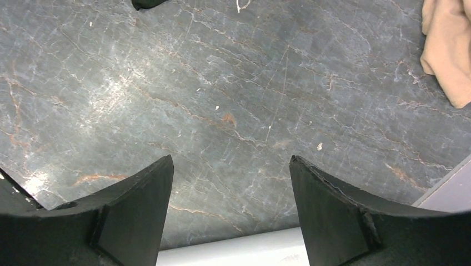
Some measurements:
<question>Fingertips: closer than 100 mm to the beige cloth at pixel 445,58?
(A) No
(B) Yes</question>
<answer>A</answer>
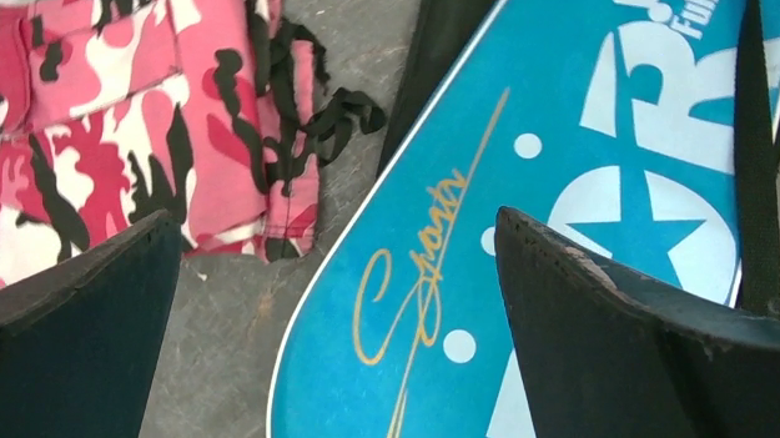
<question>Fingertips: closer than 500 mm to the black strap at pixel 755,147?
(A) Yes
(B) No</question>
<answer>A</answer>
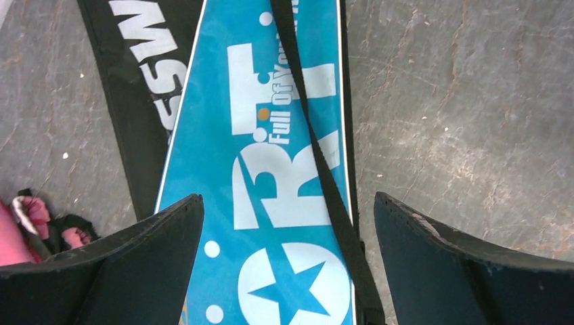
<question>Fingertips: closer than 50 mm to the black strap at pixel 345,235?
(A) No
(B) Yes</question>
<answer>A</answer>
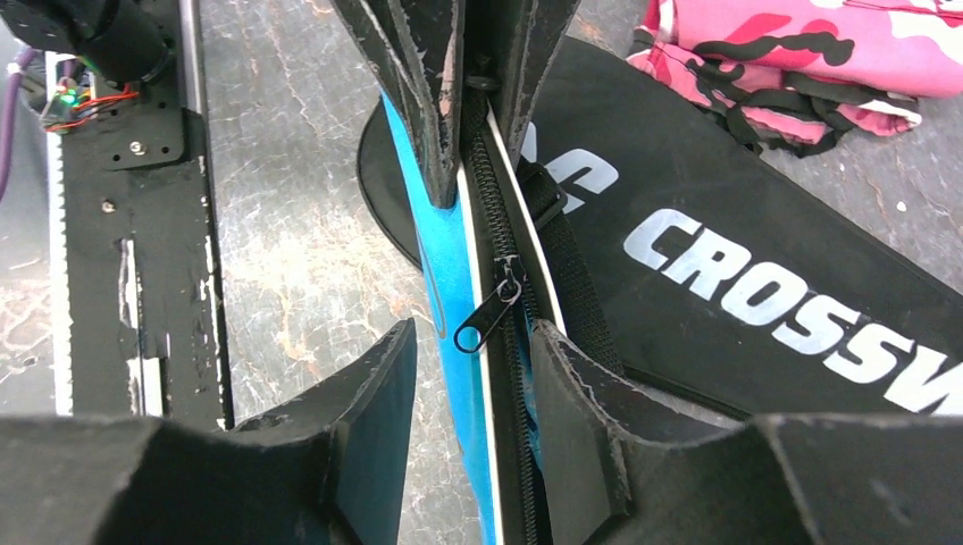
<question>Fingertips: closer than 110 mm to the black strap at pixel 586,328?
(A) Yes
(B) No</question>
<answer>A</answer>
